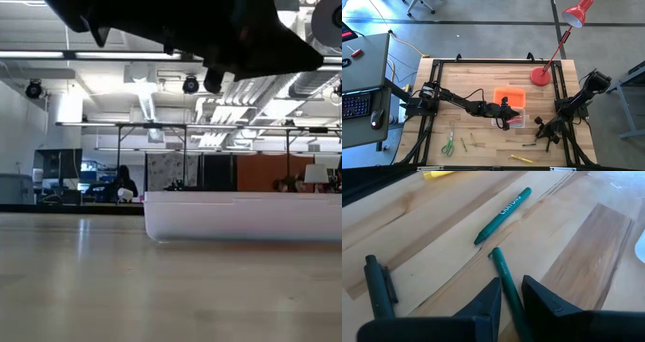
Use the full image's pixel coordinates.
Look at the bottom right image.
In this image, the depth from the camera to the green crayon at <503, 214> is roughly 120 mm.
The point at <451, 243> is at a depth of 109 mm.
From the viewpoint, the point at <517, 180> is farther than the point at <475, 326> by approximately 121 mm.
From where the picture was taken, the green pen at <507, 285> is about 96 mm away.
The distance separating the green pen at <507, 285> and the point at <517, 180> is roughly 116 mm.
